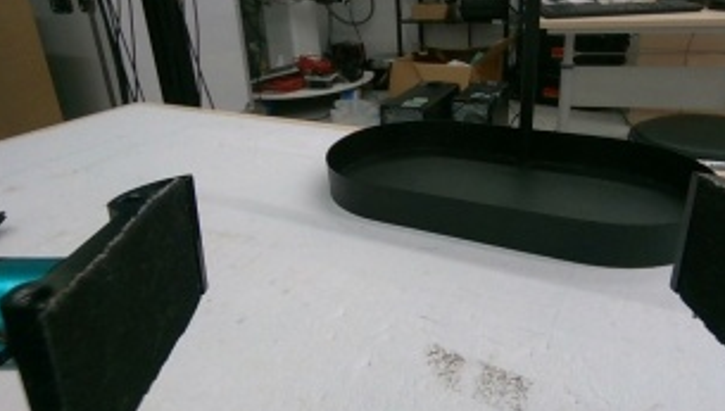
Prompt: How far from the camera would you say point 227,188 is?
(1) 23 cm
(2) 33 cm
(3) 65 cm
(4) 46 cm
Response: 4

Prompt: How far from the camera would you say point 134,136 is?
(1) 190 cm
(2) 110 cm
(3) 63 cm
Response: 3

Prompt: How far from the camera would you say point 62,1 is?
(1) 352 cm
(2) 112 cm
(3) 198 cm
(4) 63 cm
Response: 3

Prompt: How far from the camera would you say point 621,62 is?
(1) 501 cm
(2) 242 cm
Response: 2

Prompt: How far from the camera would you say point 602,24 is?
(1) 185 cm
(2) 131 cm
(3) 65 cm
(4) 92 cm
Response: 2

Prompt: How far from the camera would you say point 329,257 is?
(1) 92 cm
(2) 56 cm
(3) 151 cm
(4) 34 cm
Response: 4

